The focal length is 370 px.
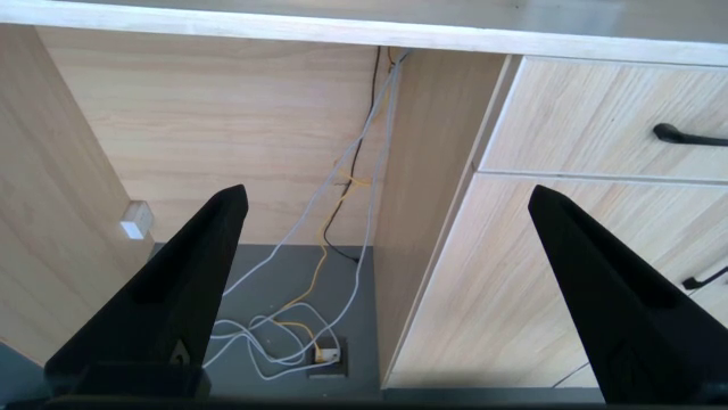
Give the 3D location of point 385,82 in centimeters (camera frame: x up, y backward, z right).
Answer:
(30.5, -88.0, 4.8)

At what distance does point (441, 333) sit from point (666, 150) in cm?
49.3

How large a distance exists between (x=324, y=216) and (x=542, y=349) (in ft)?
2.445

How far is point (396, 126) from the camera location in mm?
905

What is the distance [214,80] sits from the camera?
0.894m

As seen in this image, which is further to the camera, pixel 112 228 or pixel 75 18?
pixel 112 228

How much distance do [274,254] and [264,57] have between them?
2.283 feet

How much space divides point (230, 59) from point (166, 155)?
0.366 meters

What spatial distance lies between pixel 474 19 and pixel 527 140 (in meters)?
0.186

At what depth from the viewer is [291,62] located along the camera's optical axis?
2.843ft

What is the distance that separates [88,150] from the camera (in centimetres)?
96.0

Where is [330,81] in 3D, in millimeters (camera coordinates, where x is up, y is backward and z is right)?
(315, -903, -82)

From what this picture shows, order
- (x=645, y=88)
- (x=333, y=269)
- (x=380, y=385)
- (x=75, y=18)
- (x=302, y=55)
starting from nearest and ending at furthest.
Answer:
(x=75, y=18) → (x=645, y=88) → (x=302, y=55) → (x=380, y=385) → (x=333, y=269)

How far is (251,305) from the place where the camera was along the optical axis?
121.5 cm

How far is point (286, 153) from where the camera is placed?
1061 mm

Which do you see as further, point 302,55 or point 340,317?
point 340,317

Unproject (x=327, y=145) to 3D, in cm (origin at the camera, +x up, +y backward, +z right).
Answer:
(18.6, -104.2, -10.4)

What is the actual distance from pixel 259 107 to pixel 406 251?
522 millimetres

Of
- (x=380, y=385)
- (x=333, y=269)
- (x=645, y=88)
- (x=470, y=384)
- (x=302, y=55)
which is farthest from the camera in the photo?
(x=333, y=269)

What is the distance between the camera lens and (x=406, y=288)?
77.1cm

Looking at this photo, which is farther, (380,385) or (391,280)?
(380,385)

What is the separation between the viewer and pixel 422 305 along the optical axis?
66.6cm

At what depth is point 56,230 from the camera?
0.871 m
